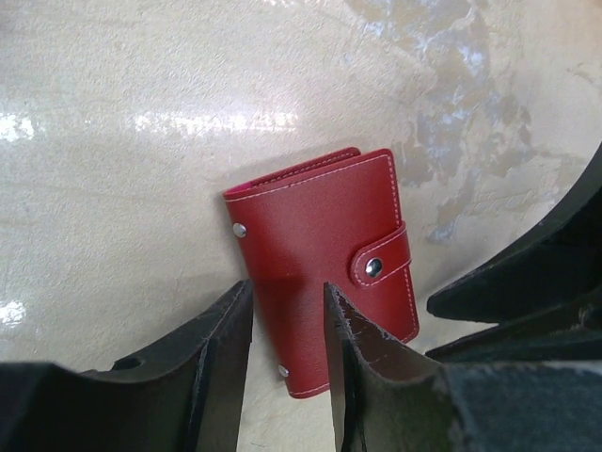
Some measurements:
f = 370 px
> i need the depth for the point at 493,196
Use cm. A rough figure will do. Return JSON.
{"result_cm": 24}
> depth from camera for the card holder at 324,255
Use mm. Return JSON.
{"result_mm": 161}
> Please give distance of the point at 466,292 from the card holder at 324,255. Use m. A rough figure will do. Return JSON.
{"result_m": 0.09}
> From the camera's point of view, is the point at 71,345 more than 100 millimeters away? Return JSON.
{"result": true}
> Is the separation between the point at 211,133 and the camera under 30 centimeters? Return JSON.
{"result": true}
